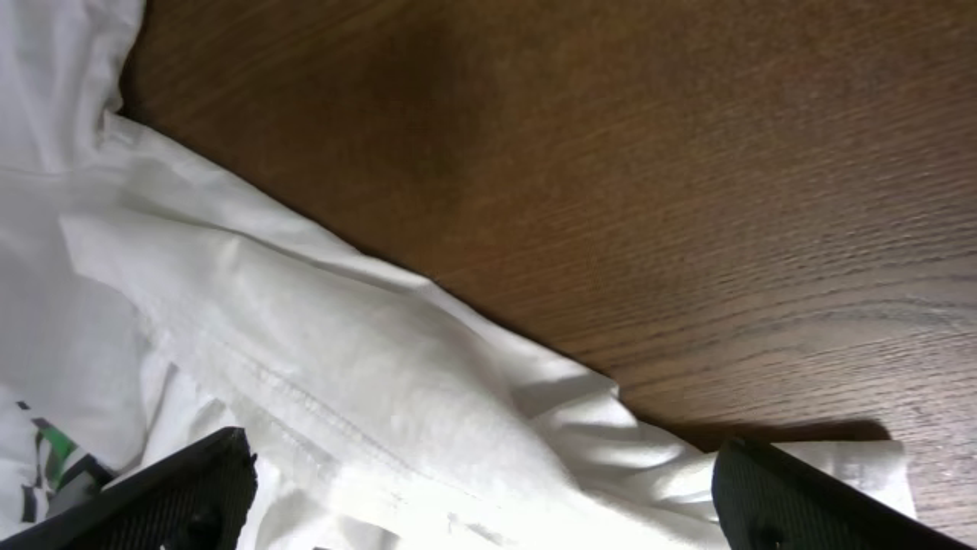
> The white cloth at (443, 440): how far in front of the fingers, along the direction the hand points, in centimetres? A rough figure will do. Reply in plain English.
Ignoring sideways offset, the white cloth at (443, 440) is ahead of the fingertips along the gripper's axis by 9 centimetres.
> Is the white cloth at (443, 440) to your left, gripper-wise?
Yes.
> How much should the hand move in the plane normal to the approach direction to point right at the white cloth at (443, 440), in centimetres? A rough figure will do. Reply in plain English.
The alignment correction needed for the white cloth at (443, 440) in gripper coordinates is 2 centimetres left and 8 centimetres down.
